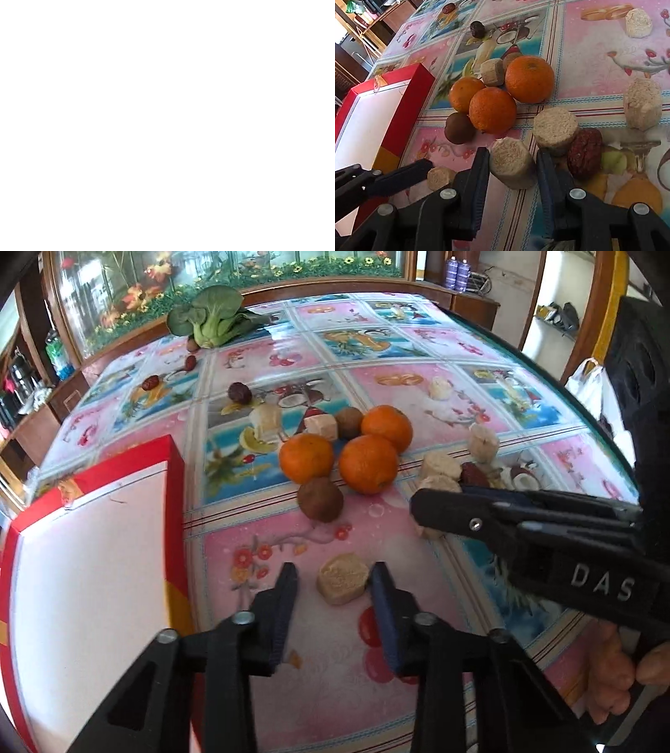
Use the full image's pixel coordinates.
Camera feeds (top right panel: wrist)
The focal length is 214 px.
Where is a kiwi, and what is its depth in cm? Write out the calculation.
Position in the image: (460, 128)
Opposite edges: (450, 115), (467, 143)
Size in pixels = √((467 - 450)² + (143 - 115)²) = 33 px
True size ≈ 2.5 cm
Depth = focal length · true size / size in pixels = 214 · 2.5 / 33 = 16.2 cm
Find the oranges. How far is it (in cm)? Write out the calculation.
Position in the image: (492, 110)
Opposite edges: (470, 104), (516, 117)
Size in pixels = √((516 - 470)² + (117 - 104)²) = 48 px
True size ≈ 3.3 cm
Depth = focal length · true size / size in pixels = 214 · 3.3 / 48 = 14.7 cm
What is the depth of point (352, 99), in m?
0.353
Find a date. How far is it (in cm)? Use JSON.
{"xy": [585, 152], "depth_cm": 10.7}
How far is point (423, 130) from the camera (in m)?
0.208
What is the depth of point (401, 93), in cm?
27.4
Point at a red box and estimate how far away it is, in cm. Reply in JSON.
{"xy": [405, 106], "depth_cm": 21.1}
